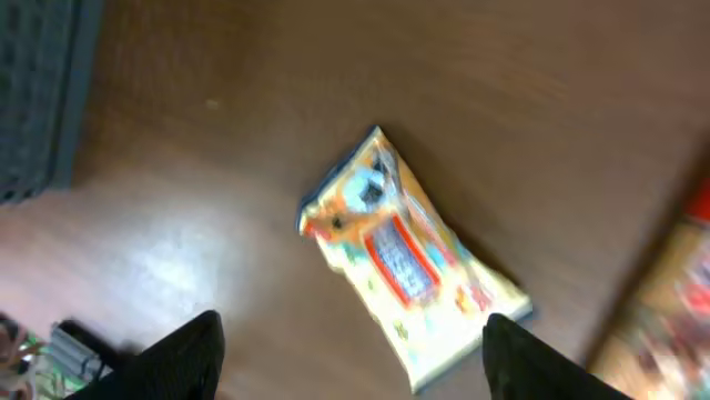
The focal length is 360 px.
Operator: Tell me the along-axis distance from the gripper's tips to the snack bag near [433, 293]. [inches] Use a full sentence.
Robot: The approach depth from the fingertips to the snack bag near [433, 293] is about 7.7 in.
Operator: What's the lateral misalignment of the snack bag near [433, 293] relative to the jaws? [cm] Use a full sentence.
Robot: The lateral move that lines the hand up with the snack bag near [433, 293] is 7.4 cm to the right.
